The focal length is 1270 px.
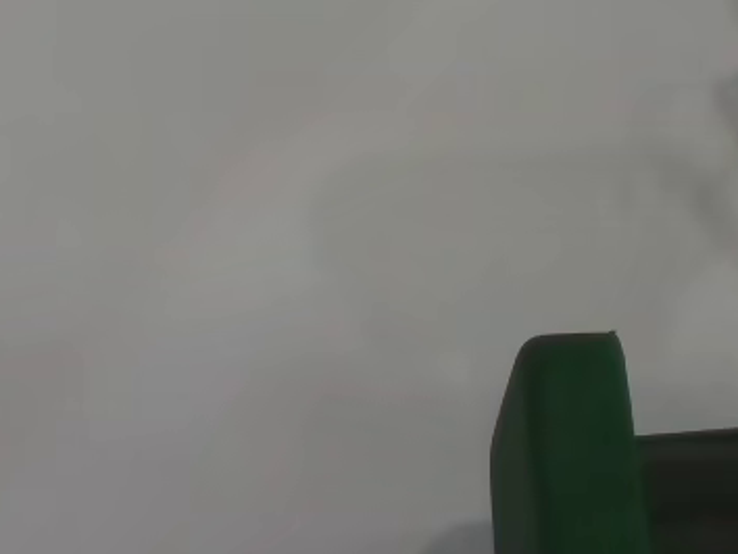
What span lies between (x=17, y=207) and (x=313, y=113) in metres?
0.09

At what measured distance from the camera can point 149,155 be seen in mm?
368

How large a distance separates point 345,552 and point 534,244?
0.09 m

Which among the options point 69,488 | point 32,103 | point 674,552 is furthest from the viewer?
point 32,103

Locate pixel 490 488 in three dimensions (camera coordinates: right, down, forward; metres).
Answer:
(0.028, 0.048, 0.296)

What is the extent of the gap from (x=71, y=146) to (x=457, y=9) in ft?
0.40

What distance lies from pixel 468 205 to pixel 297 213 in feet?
0.15

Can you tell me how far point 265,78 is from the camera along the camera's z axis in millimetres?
371

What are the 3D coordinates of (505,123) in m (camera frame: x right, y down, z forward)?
(0.037, -0.042, 0.347)

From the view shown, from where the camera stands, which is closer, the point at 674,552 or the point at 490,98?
the point at 674,552

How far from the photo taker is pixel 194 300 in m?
0.34

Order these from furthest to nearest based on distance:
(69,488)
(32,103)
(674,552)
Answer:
1. (32,103)
2. (69,488)
3. (674,552)

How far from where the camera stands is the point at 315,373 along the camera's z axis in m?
0.33

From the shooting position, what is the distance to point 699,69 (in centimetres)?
34.2

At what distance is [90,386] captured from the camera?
13.30 inches

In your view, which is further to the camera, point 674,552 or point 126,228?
point 126,228

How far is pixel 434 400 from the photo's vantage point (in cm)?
31.5

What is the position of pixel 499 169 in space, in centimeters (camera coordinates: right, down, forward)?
(3.5, -2.9, 34.1)

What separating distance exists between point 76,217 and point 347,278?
8.5cm

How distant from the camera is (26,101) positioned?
1.269 feet

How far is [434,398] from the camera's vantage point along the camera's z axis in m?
0.32

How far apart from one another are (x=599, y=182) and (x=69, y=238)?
0.488ft
